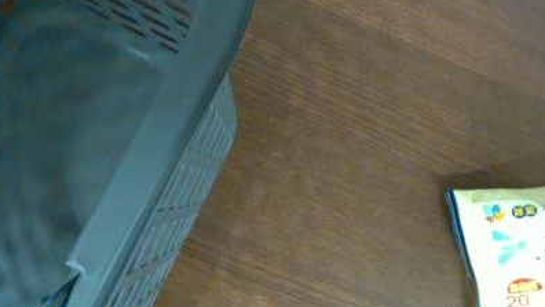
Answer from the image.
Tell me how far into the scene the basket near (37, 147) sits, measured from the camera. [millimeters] 423 millimeters
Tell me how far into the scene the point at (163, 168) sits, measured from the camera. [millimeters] 145 millimeters
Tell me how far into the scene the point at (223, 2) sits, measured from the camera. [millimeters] 148 millimeters
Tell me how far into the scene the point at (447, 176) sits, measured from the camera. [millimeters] 409 millimeters
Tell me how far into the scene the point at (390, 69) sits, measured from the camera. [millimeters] 427 millimeters
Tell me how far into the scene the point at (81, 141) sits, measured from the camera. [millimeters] 420 millimeters
